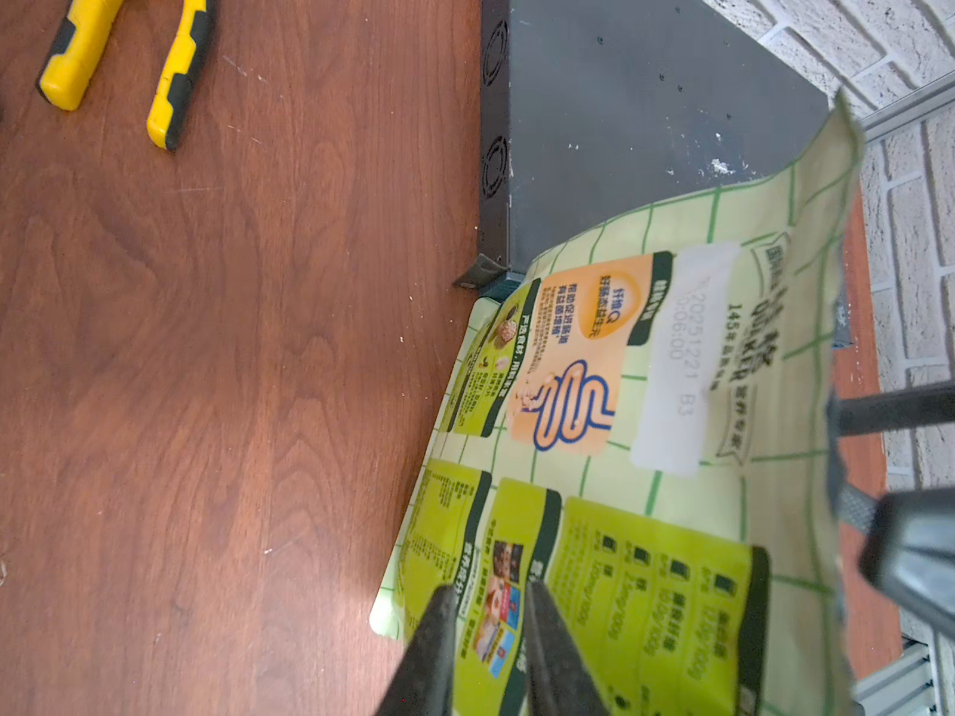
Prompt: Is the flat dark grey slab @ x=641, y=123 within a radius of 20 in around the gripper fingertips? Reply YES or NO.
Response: YES

